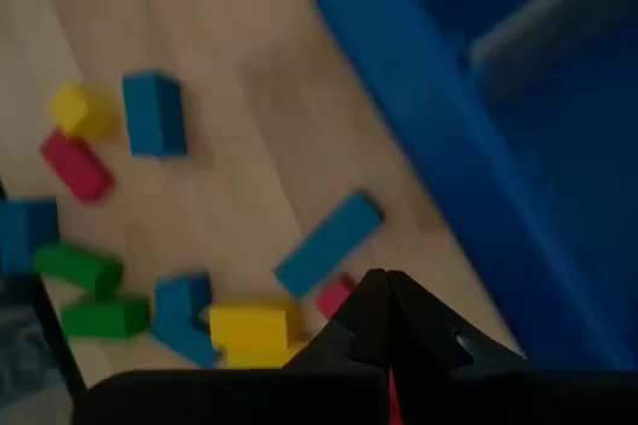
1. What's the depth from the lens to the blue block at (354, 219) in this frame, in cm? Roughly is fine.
28 cm
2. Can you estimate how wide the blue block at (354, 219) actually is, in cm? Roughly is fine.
3 cm
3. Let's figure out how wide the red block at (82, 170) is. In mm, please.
33 mm
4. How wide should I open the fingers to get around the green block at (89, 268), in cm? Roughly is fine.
3 cm
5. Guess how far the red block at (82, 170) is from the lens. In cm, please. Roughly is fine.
32 cm
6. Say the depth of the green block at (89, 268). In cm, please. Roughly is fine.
31 cm
